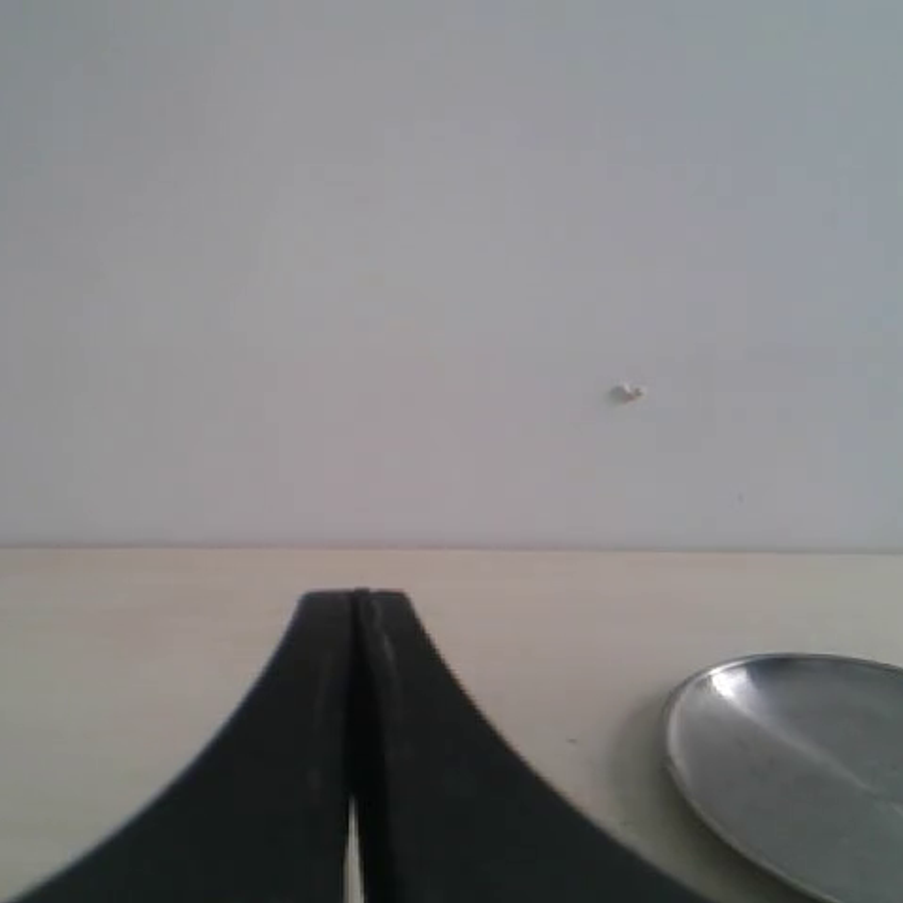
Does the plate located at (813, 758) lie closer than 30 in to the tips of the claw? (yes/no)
Yes.
